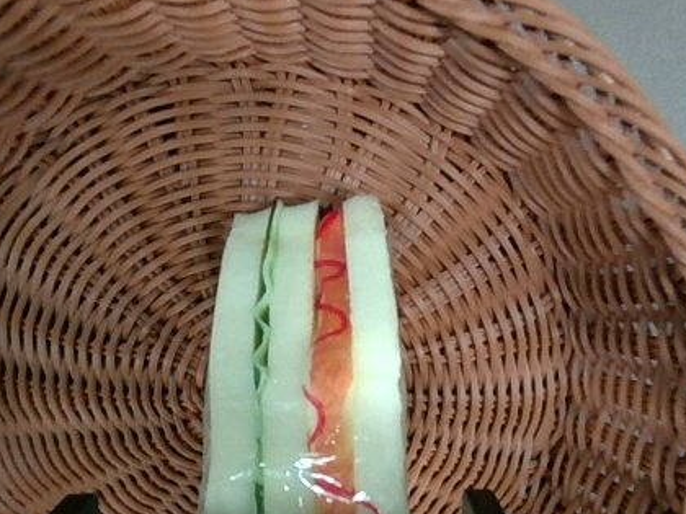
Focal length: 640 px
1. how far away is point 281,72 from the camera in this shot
Point 281,72 sits about 19.3cm away.
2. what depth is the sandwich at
Somewhere near 15.5cm.
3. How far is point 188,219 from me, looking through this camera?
Around 20.8cm.
